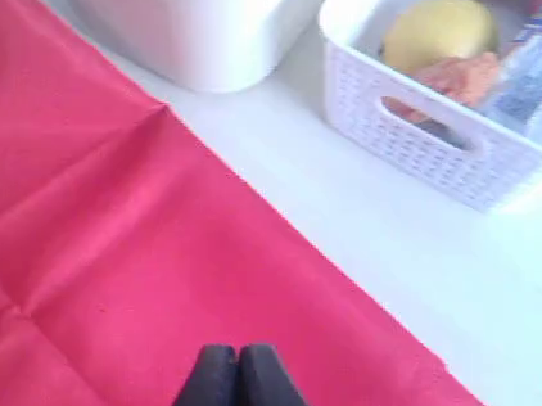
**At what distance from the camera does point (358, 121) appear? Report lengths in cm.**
37.0 centimeters

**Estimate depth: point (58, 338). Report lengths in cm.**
33.7 centimeters

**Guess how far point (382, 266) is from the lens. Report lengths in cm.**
36.6 centimeters

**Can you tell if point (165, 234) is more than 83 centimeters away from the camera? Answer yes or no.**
No

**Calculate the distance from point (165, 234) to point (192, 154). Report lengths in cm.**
5.3 centimeters

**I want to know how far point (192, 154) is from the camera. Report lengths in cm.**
38.0 centimeters

